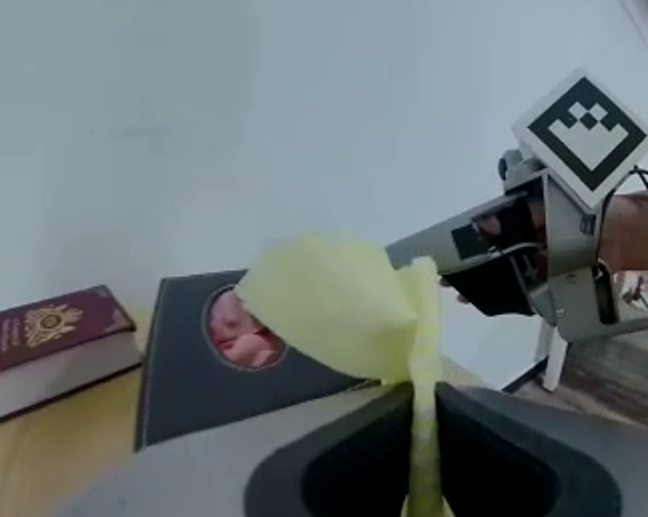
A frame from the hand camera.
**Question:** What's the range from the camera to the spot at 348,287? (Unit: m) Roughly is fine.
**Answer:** roughly 0.11 m

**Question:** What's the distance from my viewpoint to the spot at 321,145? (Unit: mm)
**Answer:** roughly 554 mm

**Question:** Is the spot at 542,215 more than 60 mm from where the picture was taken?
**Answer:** yes

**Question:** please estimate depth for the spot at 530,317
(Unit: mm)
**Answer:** roughly 993 mm

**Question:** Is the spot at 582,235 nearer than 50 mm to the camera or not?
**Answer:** no

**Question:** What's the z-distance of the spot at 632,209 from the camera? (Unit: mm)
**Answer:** roughly 129 mm

